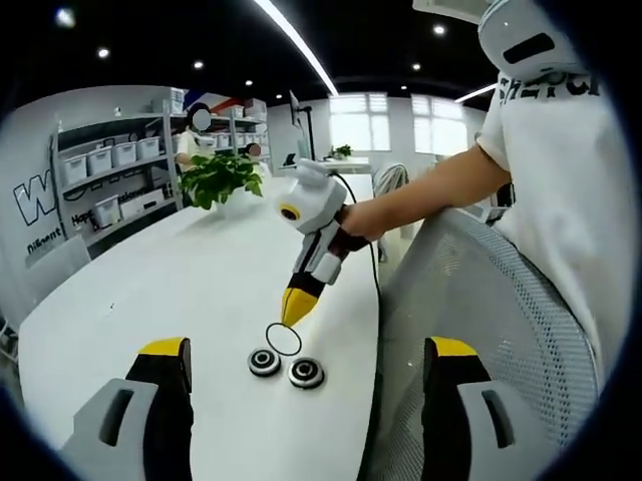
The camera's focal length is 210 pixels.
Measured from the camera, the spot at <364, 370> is 234 mm away.
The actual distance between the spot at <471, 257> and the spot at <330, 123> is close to 5822 mm.
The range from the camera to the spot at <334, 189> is 245 mm.
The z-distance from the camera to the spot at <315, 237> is 275 mm.
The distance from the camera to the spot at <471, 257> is 195 mm.
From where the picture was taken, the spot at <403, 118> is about 4577 mm away.
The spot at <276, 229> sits 693 mm from the camera.
